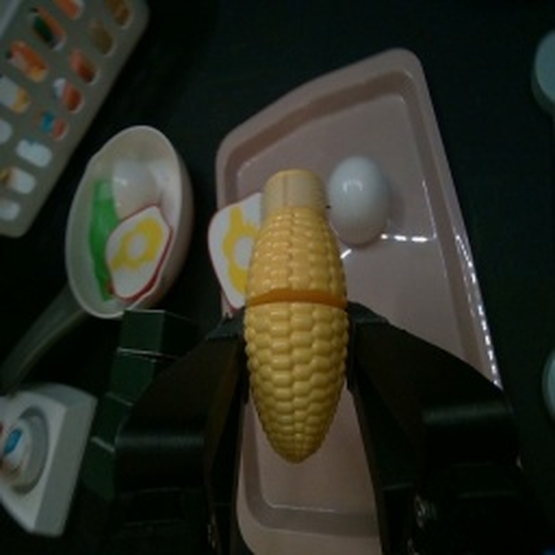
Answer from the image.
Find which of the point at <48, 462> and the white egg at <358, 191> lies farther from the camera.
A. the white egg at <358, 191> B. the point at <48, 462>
B
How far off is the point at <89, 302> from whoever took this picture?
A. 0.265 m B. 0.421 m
A
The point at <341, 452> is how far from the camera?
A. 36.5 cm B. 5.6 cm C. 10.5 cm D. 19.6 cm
D
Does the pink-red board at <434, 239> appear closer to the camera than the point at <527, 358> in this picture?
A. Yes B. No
B
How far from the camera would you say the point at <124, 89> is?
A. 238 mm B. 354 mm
B
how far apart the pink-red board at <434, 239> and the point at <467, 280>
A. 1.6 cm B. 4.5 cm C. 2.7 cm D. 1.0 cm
C
